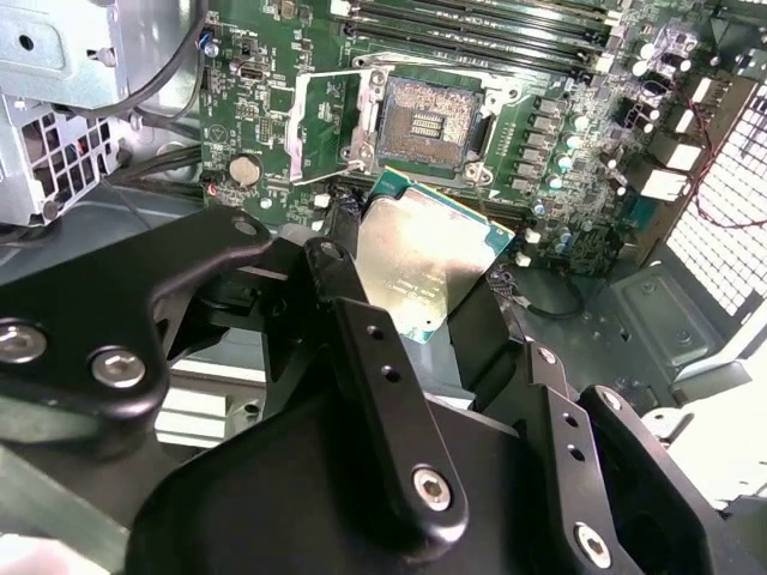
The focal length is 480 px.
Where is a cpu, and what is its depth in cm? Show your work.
Location: (414, 254)
Opposite edges: (358, 228), (468, 289)
Span in pixels = √((468 − 358)² + (289 − 228)²) = 126 px
True span ≈ 4.0 cm
Distance = focal length × true span / span in pixels = 480 × 4.0 / 126 = 15.2 cm
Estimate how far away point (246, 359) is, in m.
0.227
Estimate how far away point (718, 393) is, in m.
0.224
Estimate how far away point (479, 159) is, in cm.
30.9
